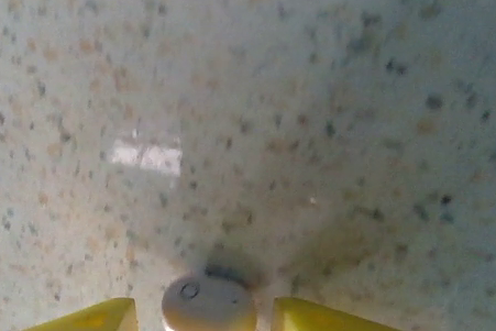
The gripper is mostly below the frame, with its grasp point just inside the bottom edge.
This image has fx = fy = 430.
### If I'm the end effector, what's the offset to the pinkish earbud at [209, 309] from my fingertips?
Right 0.0 inches, up 0.2 inches, back 0.1 inches

